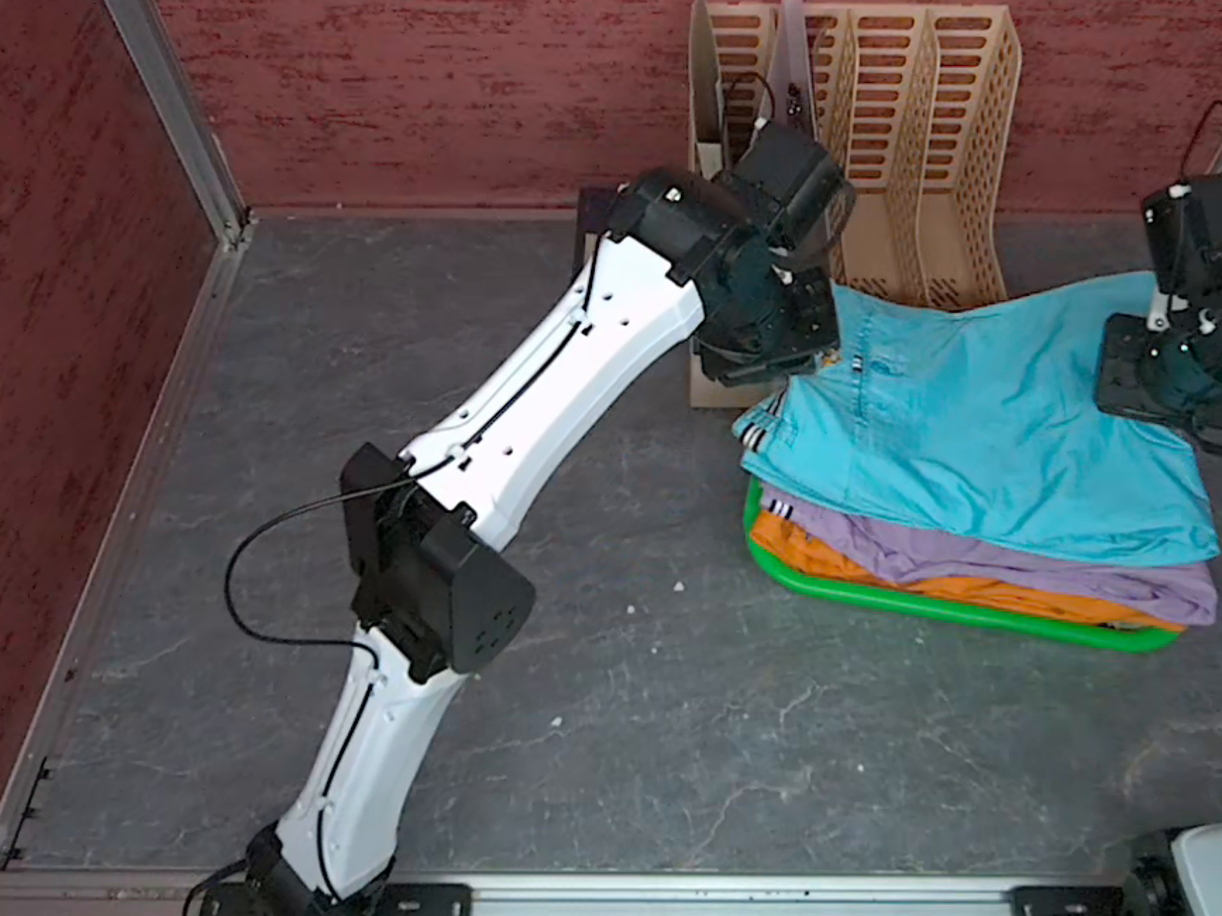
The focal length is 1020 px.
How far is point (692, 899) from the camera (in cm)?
79.1
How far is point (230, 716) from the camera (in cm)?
86.3
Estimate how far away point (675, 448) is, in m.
1.029
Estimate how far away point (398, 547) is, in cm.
57.3
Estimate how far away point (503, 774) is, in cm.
82.8
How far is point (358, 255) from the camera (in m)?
1.194
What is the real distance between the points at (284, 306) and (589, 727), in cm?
58.6
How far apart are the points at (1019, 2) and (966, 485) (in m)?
0.537
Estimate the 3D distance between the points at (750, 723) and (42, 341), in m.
0.697
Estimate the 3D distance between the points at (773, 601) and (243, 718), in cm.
46.6
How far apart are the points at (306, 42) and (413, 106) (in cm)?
13.0
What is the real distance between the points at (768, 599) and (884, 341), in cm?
26.4
